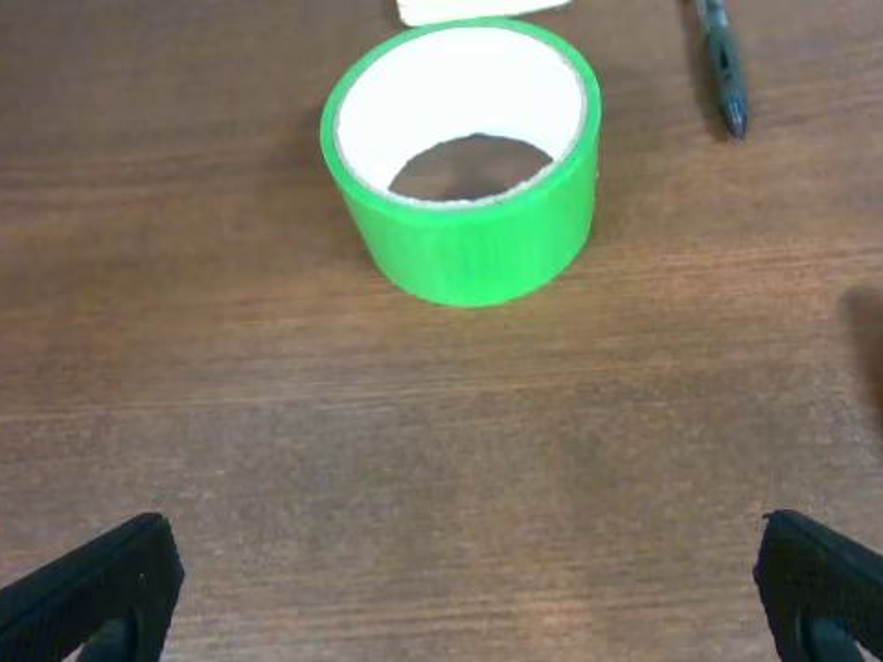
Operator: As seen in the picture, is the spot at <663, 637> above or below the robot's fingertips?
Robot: In the picture, the spot at <663, 637> is below the robot's fingertips.
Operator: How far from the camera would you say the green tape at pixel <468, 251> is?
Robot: It's roughly 18.2 cm from the lens.
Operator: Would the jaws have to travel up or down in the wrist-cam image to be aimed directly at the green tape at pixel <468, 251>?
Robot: I'd say up.
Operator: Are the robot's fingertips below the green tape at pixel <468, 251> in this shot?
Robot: Yes.
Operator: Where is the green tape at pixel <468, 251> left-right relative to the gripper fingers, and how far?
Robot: Should be 0.2 cm to the left.
